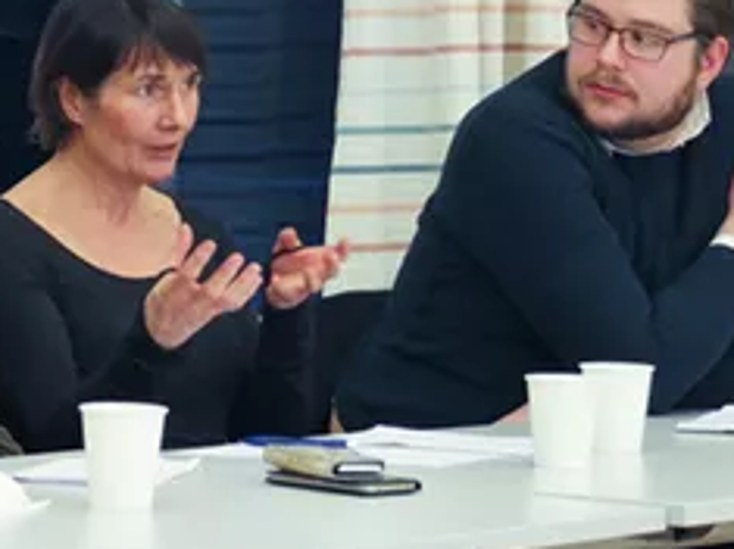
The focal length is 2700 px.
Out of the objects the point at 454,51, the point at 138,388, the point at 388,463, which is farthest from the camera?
the point at 454,51

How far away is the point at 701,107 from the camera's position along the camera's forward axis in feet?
11.3

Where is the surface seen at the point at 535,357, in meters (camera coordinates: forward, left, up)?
(3.32, -0.20, -0.10)

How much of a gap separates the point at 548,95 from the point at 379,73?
2.81ft

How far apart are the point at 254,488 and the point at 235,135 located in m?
2.01

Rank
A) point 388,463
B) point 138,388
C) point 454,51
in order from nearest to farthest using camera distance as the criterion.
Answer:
point 388,463 → point 138,388 → point 454,51

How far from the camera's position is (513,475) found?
8.68 ft

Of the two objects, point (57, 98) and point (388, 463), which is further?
point (57, 98)

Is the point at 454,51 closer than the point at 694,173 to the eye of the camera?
No

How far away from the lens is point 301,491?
2479 millimetres

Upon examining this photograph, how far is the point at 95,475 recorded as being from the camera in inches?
89.5

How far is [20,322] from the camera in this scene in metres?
3.13

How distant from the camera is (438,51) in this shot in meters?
4.17

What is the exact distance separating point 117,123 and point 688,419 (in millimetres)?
782

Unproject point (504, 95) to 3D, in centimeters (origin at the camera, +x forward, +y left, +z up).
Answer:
(333, -17, 22)

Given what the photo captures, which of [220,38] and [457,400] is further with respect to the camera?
[220,38]

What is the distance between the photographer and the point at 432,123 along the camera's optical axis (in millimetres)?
4181

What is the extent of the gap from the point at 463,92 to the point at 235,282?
3.80 feet

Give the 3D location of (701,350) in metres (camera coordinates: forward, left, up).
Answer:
(3.28, -0.40, -0.09)

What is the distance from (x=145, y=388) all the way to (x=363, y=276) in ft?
3.34

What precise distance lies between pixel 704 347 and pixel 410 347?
0.36 m

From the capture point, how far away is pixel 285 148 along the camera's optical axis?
4465 millimetres

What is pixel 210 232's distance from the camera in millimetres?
3518
